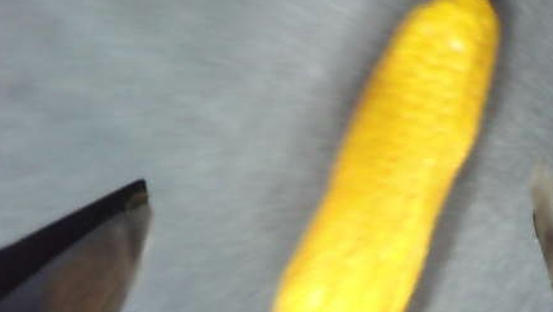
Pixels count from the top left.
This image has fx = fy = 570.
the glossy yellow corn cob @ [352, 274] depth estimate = 0.176 m
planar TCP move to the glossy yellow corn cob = 0.002 m right, 0.046 m down
